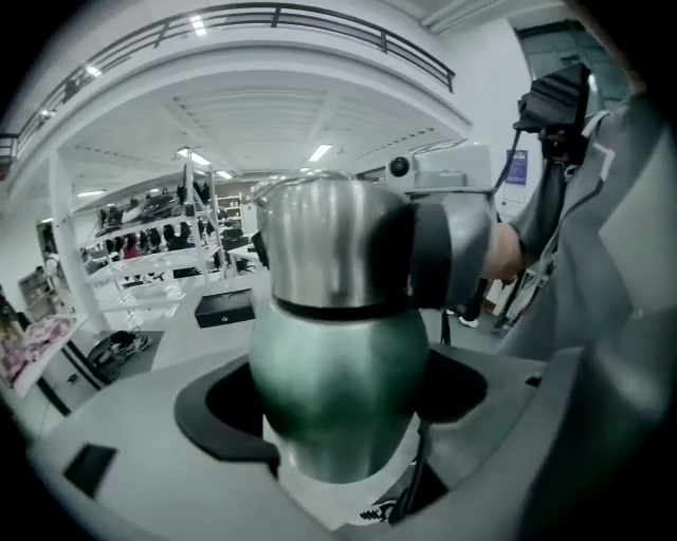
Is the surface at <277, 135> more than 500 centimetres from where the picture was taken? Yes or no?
no
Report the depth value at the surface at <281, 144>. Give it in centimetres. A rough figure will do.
309 centimetres
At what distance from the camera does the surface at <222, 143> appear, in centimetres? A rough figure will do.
246 centimetres
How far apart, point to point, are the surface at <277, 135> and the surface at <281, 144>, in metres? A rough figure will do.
0.51 metres
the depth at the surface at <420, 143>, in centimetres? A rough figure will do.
246 centimetres
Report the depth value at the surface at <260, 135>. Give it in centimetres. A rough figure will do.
250 centimetres
